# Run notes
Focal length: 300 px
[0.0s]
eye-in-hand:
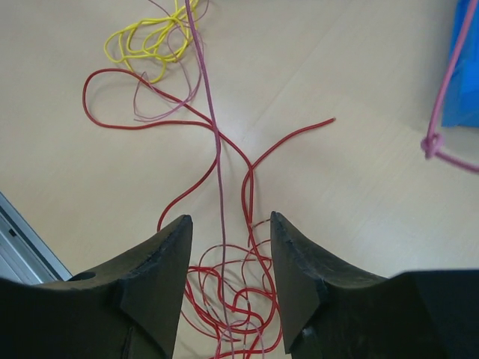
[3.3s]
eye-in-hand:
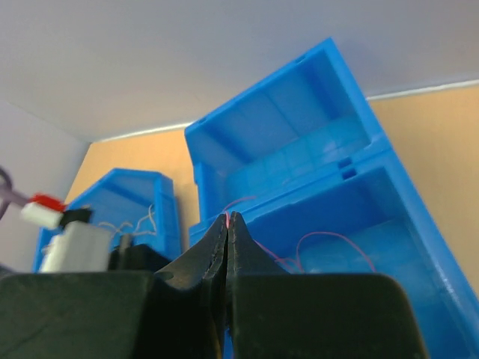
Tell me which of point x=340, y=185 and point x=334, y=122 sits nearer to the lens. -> Point x=340, y=185.
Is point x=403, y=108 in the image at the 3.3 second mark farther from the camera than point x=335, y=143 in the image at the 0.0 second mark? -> Yes.
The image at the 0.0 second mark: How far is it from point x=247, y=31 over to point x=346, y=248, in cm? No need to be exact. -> 24 cm.
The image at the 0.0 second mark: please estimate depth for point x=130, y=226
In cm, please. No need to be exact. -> 31 cm.
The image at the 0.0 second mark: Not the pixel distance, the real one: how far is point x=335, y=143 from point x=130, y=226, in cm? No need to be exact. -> 22 cm.
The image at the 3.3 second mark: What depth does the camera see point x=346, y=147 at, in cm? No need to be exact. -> 36 cm.
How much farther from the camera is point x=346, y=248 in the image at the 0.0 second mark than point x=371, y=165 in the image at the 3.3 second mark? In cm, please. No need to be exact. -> 4 cm.
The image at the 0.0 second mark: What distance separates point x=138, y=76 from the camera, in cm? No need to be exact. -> 32 cm.
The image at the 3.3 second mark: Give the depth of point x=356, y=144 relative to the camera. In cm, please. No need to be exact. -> 36 cm.
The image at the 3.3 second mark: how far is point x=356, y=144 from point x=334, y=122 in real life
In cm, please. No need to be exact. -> 5 cm.
